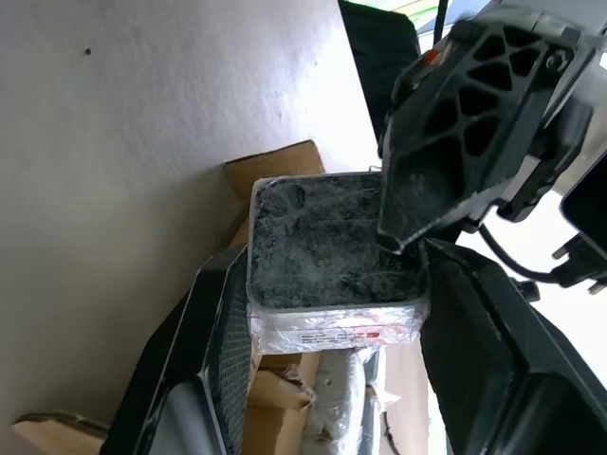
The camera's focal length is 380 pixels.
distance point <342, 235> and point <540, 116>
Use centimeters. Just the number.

5.2

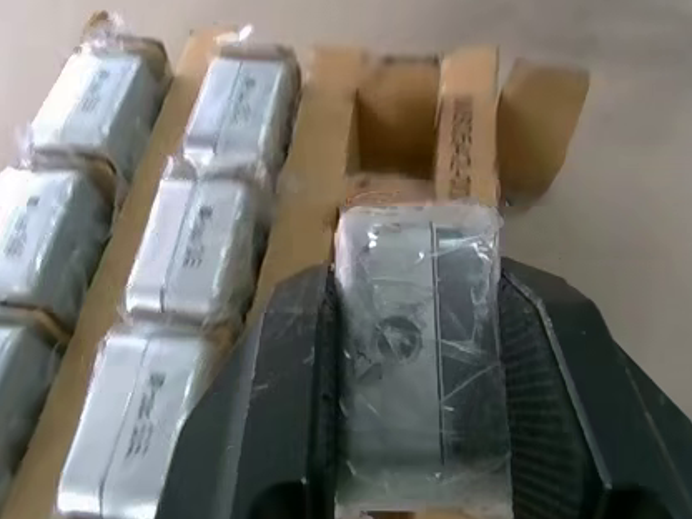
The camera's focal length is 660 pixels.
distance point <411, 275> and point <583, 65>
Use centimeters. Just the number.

20.5

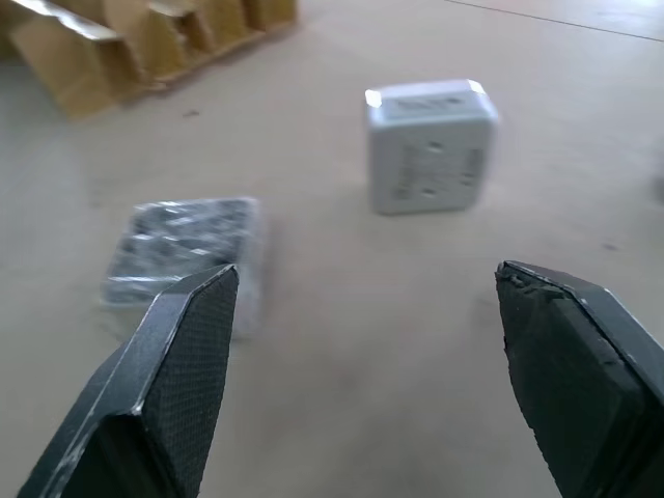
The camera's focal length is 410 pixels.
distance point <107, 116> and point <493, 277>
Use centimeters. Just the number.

21.8

